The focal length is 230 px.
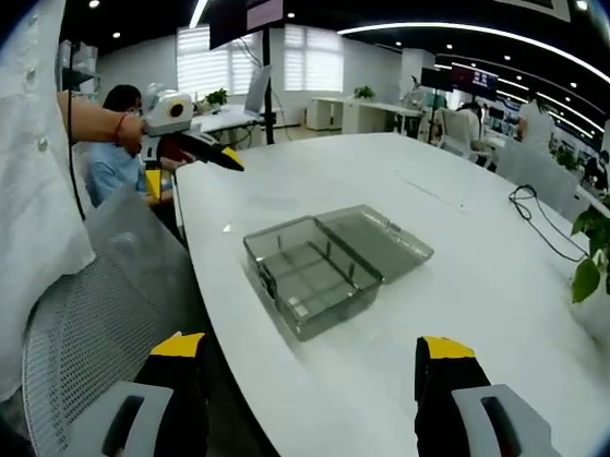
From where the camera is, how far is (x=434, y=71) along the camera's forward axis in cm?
257.0

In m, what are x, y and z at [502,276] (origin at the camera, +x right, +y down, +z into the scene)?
(0.345, 0.081, 0.289)

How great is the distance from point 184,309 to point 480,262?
0.477 m

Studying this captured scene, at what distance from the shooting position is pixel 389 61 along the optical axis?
16.386 ft

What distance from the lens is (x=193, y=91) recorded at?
12.413 feet

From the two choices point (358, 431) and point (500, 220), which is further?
point (500, 220)

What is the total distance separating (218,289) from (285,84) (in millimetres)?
5364

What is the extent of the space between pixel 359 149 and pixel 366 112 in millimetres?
3406

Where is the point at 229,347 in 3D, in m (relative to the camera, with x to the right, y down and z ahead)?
(-0.085, 0.131, 0.223)

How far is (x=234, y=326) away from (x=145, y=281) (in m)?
0.119

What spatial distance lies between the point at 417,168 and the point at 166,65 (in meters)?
5.203

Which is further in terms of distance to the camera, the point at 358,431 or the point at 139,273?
the point at 139,273

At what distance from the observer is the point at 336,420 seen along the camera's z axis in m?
0.156

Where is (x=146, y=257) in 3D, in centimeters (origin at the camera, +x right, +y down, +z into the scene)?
(-20.2, 3.5, 24.3)

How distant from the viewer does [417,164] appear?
74.1 centimetres

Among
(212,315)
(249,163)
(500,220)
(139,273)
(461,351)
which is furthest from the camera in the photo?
(249,163)

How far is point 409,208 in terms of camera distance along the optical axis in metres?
0.471

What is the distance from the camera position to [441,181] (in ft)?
2.029

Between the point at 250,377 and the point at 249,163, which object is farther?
the point at 249,163

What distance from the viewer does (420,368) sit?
7.0 centimetres

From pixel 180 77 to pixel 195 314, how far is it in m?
5.184

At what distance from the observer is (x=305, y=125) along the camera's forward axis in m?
5.047

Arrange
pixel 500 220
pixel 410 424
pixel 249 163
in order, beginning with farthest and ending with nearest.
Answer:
pixel 249 163, pixel 500 220, pixel 410 424
